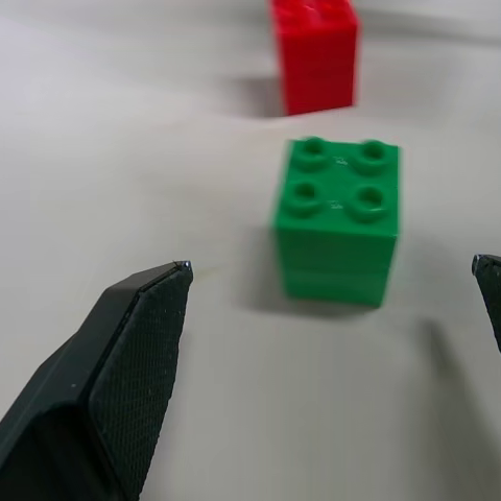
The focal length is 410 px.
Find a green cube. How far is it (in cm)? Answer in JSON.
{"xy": [337, 208], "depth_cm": 10.6}
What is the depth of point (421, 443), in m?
0.10
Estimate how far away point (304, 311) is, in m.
0.13
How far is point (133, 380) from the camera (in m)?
0.07
